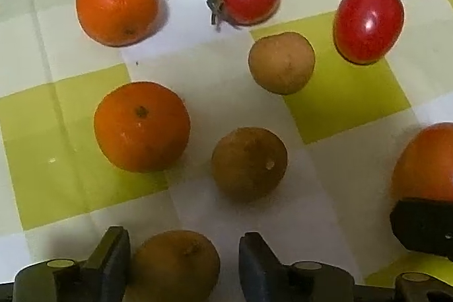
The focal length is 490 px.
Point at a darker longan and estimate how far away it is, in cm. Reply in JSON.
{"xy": [247, 162], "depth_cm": 16.4}
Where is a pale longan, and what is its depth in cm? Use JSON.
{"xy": [281, 61], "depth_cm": 18.6}
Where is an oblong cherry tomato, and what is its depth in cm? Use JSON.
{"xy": [367, 22], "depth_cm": 19.1}
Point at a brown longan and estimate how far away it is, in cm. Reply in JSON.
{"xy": [172, 271], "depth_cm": 13.9}
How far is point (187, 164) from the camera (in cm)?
18.4
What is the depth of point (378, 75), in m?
0.21
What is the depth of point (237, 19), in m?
0.20
